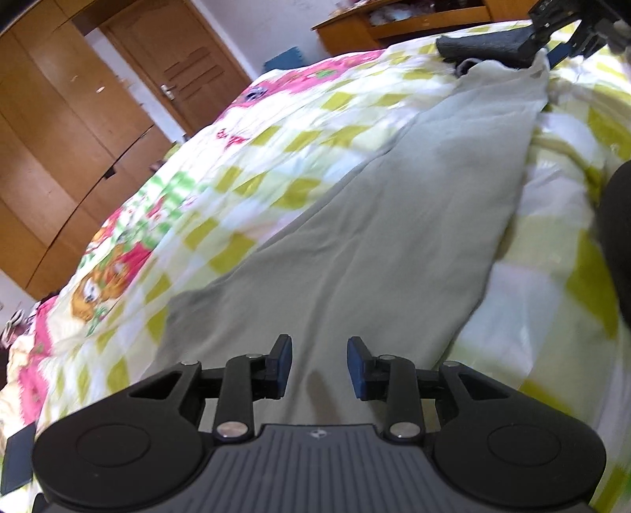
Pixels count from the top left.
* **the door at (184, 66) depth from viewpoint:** 2126 mm.
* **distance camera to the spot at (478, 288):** 148 mm.
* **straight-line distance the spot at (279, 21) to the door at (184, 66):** 1043 mm.
